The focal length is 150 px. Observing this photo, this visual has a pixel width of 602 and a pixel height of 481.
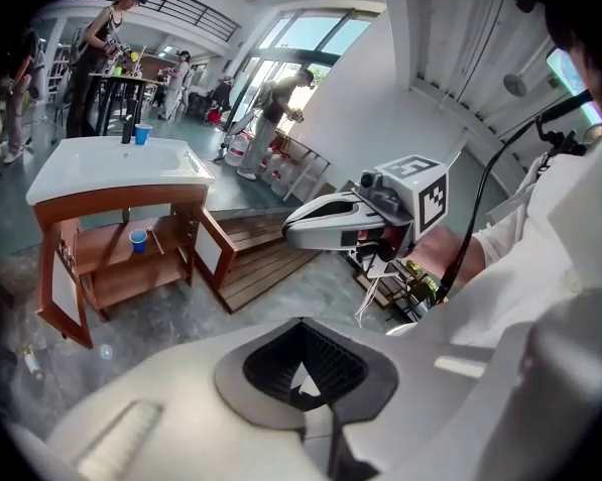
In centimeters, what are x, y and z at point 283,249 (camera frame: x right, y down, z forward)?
(-17.8, 9.3, 155.9)

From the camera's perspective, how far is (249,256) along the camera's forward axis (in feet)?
4.039

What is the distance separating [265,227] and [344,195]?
1.371 m

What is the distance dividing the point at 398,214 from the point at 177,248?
1111mm

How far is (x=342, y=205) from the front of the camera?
0.609 ft

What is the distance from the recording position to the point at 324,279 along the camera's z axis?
5.626ft

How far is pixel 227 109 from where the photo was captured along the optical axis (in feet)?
10.382

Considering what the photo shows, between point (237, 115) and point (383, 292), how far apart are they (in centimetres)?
529.0

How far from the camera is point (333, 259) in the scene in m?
2.175

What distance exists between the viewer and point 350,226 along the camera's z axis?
0.143m

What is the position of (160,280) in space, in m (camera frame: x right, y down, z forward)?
(-0.778, 0.220, 0.651)

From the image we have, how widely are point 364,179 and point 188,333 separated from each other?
41.23 inches

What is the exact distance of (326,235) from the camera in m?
0.149

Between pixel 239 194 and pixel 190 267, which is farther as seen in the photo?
pixel 239 194

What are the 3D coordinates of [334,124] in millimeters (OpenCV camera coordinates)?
(511, -1791, 2000)

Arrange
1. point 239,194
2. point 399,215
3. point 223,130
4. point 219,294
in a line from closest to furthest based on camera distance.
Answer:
point 399,215
point 219,294
point 239,194
point 223,130

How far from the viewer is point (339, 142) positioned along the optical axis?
2.046 metres

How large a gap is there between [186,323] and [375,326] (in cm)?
187.6

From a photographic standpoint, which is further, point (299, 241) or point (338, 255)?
point (338, 255)

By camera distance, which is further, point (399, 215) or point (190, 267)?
point (190, 267)

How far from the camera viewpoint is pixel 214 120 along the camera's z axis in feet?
10.513

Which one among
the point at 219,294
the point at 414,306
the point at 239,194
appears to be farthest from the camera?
the point at 414,306
